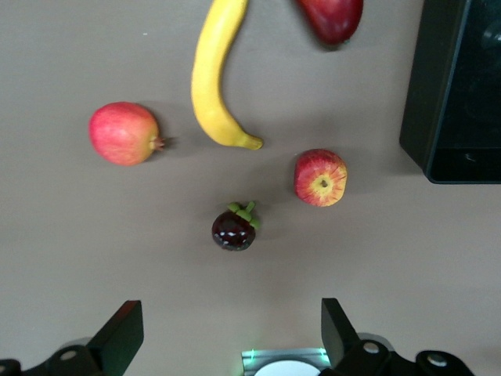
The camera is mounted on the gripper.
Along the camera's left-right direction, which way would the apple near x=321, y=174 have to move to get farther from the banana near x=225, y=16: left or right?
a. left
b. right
b. right

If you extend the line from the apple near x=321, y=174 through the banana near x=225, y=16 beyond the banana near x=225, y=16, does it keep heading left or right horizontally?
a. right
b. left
b. left

